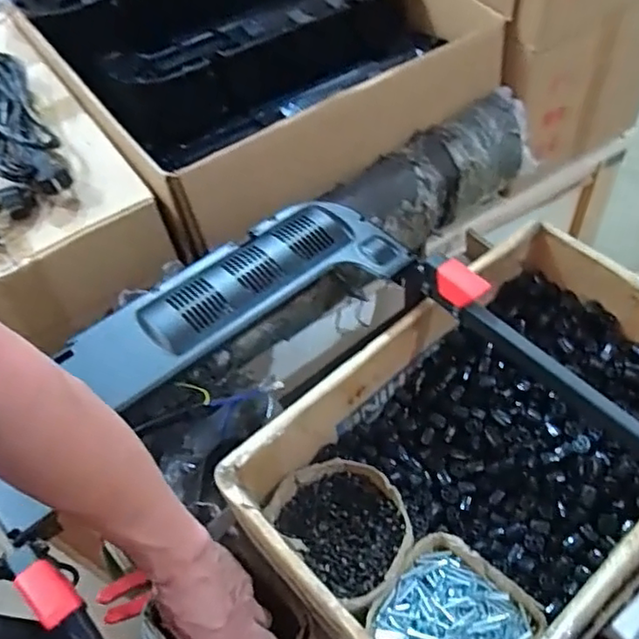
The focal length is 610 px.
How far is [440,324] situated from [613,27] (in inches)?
23.10

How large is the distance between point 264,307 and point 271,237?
0.086 metres

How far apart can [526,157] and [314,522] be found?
26.14 inches

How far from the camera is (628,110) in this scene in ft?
3.714

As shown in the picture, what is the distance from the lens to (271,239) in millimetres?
726

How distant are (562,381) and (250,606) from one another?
1.281 feet

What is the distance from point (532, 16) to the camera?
2.934 feet

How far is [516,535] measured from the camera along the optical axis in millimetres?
651

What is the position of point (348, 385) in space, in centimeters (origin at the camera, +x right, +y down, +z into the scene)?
(3.5, 7.9, 71.2)

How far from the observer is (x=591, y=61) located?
983 millimetres

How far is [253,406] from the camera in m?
0.824

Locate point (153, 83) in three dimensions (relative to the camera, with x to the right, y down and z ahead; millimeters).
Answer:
(-226, -322, 959)

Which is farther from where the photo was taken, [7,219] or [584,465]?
[7,219]

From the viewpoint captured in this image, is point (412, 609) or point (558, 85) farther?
point (558, 85)

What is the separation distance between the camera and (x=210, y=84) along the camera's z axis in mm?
957

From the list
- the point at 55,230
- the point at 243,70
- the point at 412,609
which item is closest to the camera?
the point at 412,609

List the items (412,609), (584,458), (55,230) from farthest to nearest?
1. (55,230)
2. (584,458)
3. (412,609)

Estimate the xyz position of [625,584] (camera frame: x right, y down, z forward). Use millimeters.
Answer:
(293, 254, 530)

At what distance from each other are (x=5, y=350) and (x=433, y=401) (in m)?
0.508

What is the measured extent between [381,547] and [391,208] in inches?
17.29

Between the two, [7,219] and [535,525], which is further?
[7,219]

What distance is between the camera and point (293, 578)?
0.542 metres

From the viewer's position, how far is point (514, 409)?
2.431 ft
